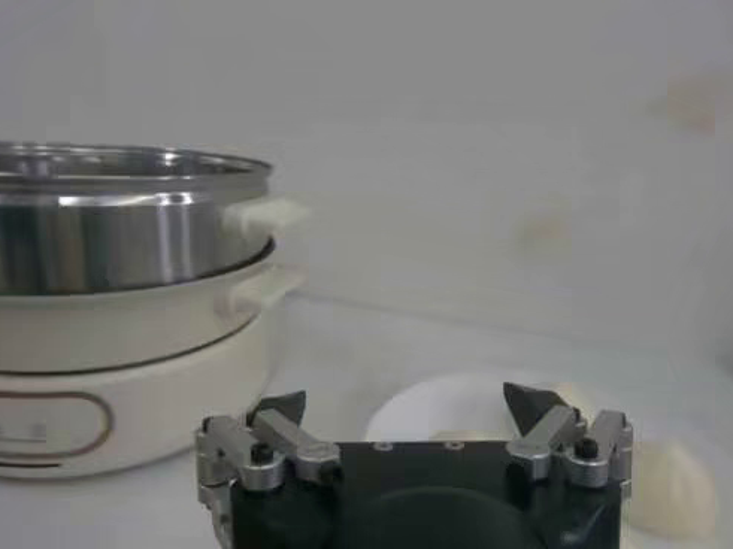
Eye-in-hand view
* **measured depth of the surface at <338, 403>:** 19 inches.
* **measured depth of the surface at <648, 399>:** 21 inches.
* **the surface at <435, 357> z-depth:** 24 inches.
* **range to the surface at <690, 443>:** 18 inches.
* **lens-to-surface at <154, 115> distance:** 30 inches.
